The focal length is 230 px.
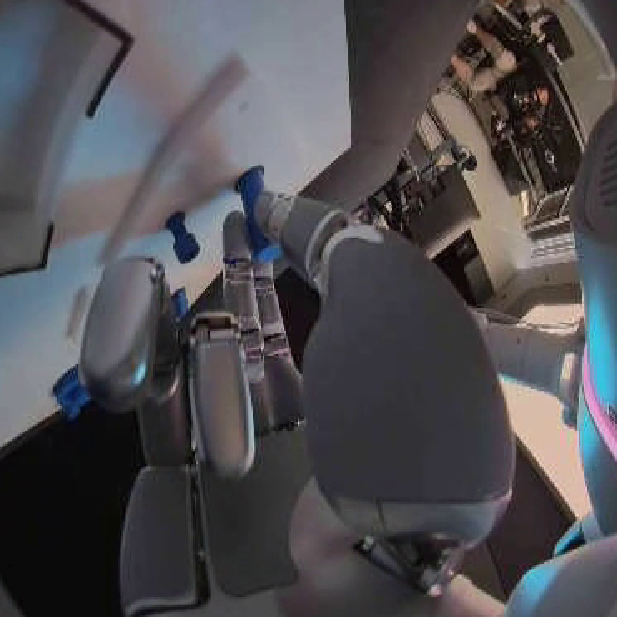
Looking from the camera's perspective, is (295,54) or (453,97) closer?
(295,54)

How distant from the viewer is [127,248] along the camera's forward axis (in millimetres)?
97

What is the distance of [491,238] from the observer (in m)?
2.217

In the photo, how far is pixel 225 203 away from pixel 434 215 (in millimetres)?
1524

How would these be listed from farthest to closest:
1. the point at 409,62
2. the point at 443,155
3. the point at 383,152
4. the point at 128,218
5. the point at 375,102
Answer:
the point at 443,155 > the point at 383,152 > the point at 375,102 > the point at 409,62 > the point at 128,218

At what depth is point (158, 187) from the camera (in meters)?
0.083

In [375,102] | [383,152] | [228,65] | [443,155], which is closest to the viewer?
[228,65]

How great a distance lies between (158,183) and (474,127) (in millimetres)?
3396

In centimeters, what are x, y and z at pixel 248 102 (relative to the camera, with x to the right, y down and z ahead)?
(-2.8, -7.7, 8.4)

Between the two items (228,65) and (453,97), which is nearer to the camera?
(228,65)

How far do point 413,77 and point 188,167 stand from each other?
0.209 metres

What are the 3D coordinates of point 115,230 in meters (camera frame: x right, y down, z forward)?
(-0.095, -0.029, 0.082)

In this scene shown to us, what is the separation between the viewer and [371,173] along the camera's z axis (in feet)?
1.252

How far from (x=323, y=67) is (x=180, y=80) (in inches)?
3.05

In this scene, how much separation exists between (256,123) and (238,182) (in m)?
0.034

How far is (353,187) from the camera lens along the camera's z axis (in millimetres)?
381

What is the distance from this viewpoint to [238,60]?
2.46 inches

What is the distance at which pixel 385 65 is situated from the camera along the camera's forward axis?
120 mm

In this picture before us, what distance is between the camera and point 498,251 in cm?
221.3

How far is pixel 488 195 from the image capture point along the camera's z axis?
2.124 metres

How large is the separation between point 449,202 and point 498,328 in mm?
1169

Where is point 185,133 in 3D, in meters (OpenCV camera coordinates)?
(-0.051, -0.057, 0.073)

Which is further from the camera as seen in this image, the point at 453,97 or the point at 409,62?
the point at 453,97
